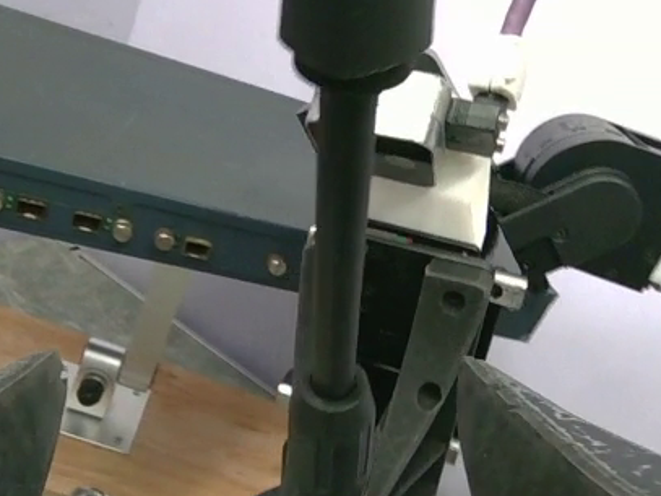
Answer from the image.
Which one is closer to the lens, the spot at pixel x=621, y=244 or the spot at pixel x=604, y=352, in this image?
the spot at pixel x=621, y=244
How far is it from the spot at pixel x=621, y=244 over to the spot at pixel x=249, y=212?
about 199 mm
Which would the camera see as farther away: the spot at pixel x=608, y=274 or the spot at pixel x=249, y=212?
the spot at pixel x=249, y=212
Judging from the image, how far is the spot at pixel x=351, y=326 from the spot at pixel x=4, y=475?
about 81 mm
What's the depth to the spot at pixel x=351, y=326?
about 164 mm
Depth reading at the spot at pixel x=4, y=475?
about 112 mm
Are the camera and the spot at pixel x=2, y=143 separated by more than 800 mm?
no
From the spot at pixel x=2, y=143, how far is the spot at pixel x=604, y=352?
about 572 mm
